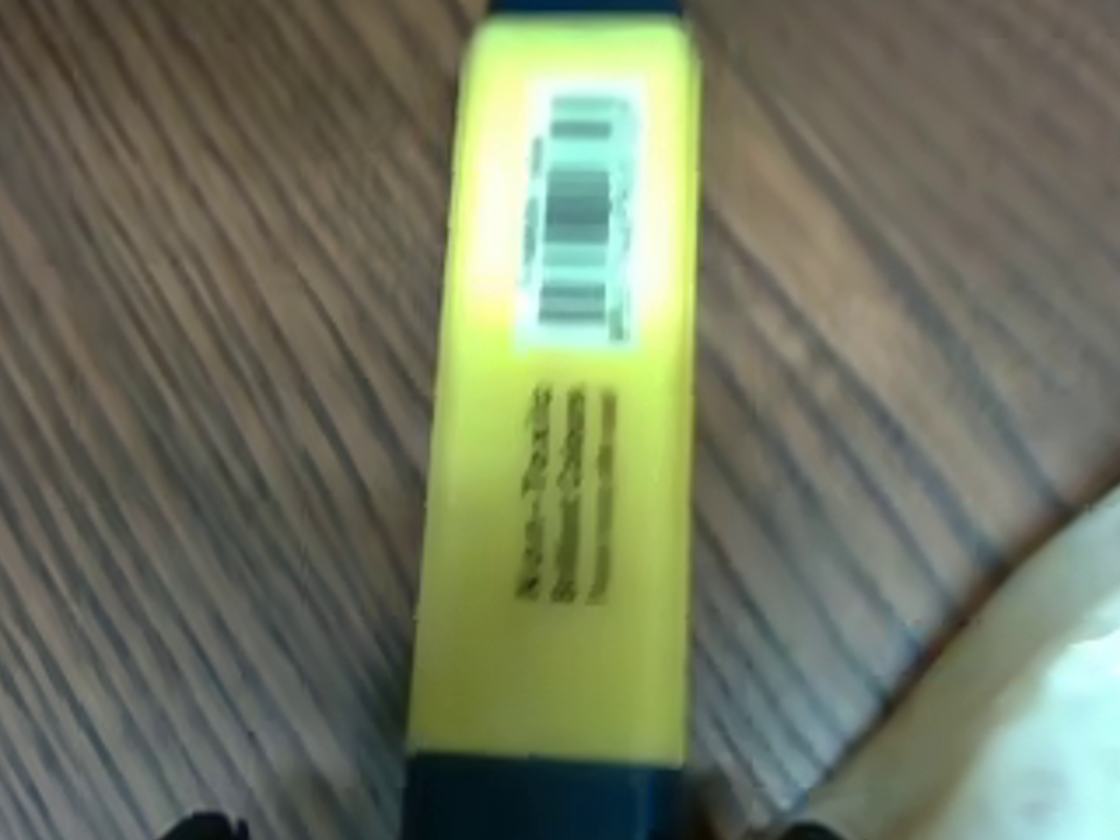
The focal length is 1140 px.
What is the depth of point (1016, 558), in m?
0.119
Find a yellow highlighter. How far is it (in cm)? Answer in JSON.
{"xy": [554, 565], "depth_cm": 10.2}
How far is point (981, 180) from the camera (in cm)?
12.8
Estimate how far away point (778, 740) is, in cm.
11.7
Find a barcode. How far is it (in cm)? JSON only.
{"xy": [586, 134], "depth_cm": 11.4}
